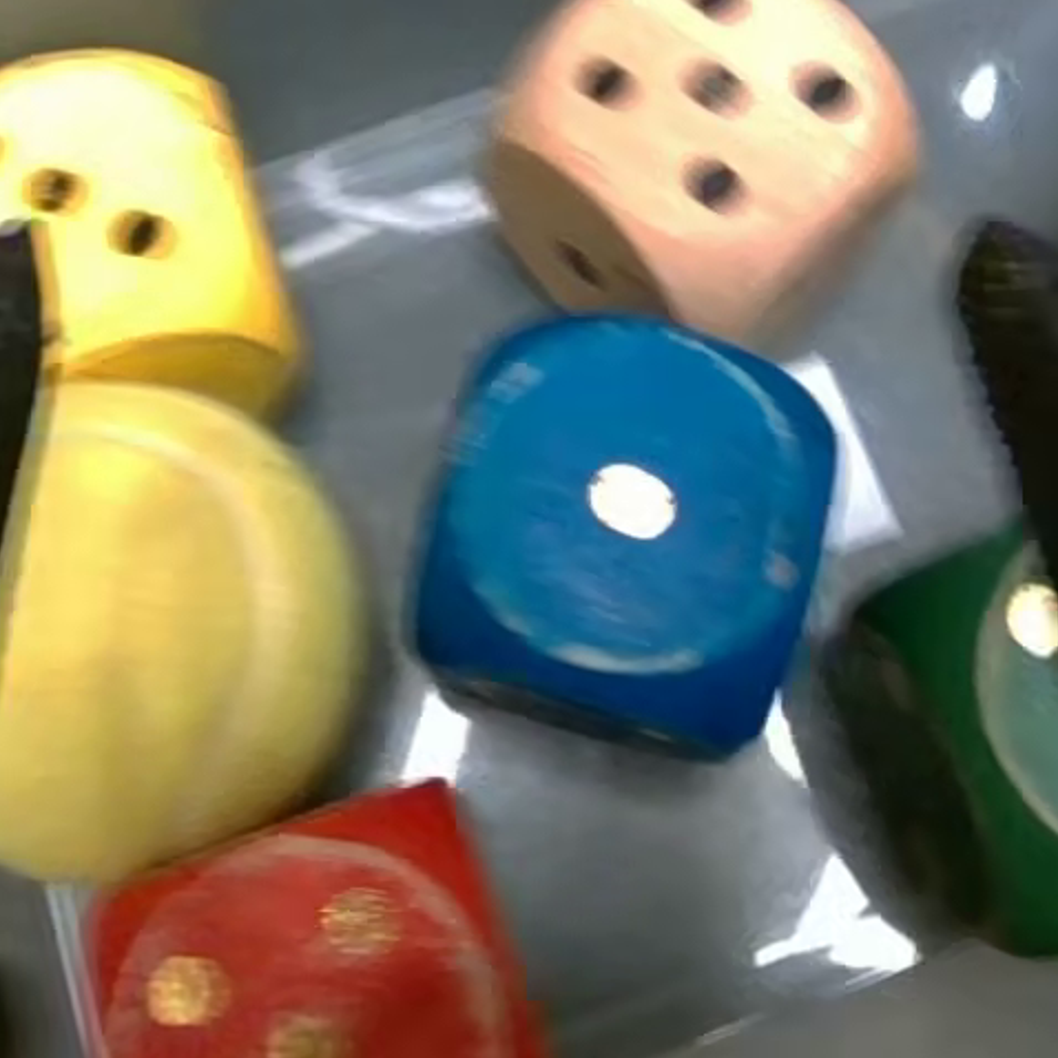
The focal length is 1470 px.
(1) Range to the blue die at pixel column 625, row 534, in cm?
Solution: 19.0 centimetres.
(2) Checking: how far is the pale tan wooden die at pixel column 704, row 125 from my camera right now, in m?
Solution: 0.215 metres.
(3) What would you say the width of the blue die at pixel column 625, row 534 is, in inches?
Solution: 2.0 inches.
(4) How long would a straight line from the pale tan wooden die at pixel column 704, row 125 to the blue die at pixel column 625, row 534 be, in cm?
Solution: 6.4 centimetres.
